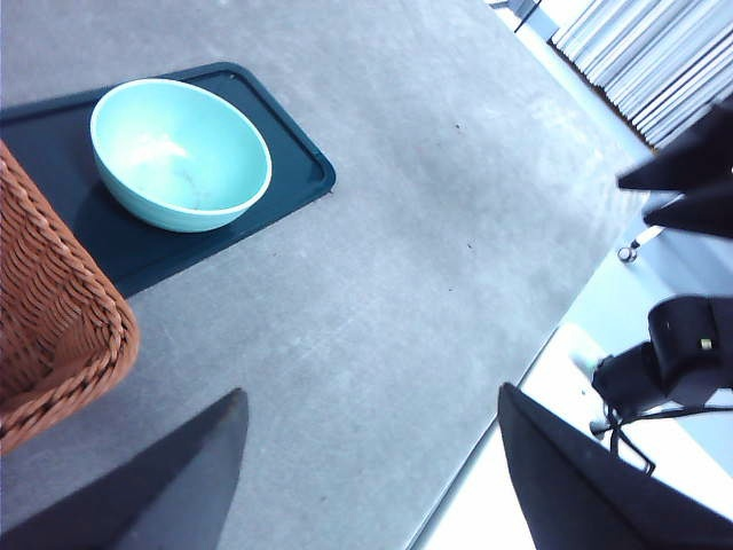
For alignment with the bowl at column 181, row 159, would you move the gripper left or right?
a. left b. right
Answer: a. left
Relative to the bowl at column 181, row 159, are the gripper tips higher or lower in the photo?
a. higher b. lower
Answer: b. lower
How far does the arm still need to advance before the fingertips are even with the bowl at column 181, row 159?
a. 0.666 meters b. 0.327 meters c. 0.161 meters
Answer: b. 0.327 meters
